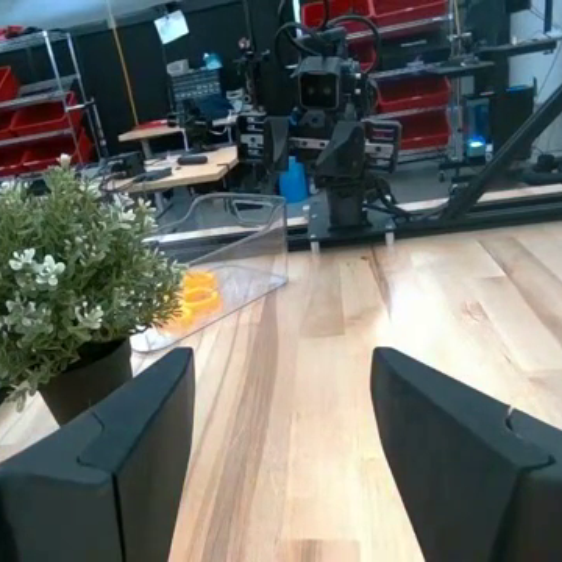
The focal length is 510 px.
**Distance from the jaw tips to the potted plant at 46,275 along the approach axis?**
198 mm

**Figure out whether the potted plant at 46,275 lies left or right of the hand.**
left

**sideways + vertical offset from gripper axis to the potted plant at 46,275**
left: 131 mm / down: 46 mm

